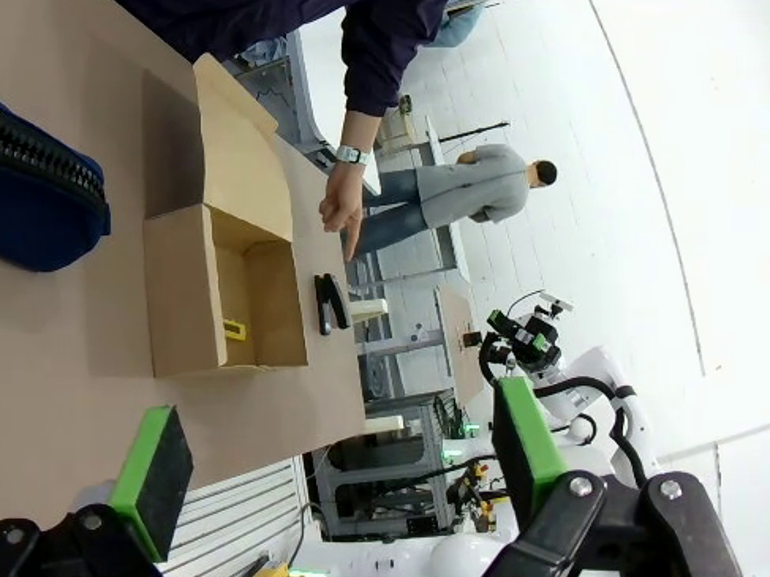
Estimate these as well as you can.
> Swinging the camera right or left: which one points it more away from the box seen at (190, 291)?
right
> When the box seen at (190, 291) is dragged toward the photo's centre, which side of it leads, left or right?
right
